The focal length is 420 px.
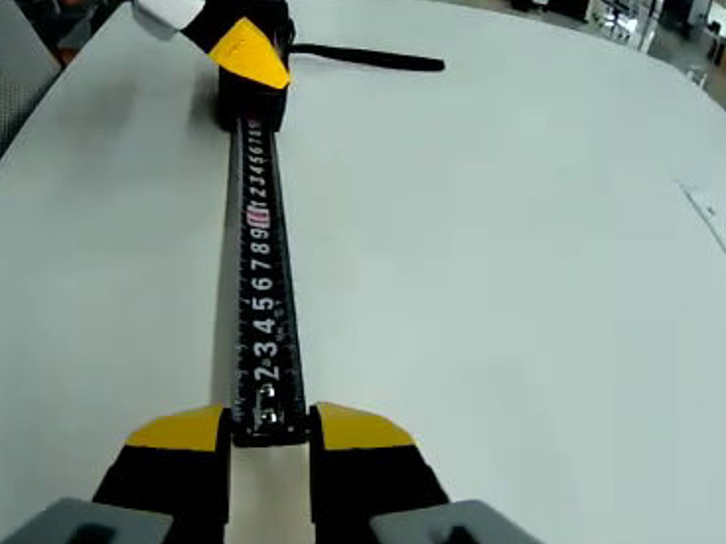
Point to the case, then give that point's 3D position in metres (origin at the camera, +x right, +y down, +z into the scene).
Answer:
(253, 101), at (-0.066, -0.105, 0.237)

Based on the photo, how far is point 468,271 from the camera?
0.701 feet

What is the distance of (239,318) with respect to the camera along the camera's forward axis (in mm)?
145

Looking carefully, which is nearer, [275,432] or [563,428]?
[275,432]

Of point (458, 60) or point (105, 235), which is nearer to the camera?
point (105, 235)

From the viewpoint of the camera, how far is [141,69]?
0.967 ft

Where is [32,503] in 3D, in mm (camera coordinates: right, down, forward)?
(-112, 95, 102)

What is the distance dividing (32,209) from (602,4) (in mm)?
5831

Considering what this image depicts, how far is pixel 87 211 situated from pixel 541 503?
0.264 meters

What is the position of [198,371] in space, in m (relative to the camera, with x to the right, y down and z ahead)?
(-0.063, 0.041, 0.154)

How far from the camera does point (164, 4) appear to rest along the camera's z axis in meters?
0.139

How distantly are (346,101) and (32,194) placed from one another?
23.2 centimetres

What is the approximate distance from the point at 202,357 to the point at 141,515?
10.6cm

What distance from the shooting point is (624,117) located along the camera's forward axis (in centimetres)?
40.1

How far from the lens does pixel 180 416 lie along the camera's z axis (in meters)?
0.092

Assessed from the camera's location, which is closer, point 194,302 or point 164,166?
point 194,302

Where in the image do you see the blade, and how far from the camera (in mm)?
(259, 253), 171 mm

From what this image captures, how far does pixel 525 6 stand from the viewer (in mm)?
3530

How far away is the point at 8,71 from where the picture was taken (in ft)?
0.749
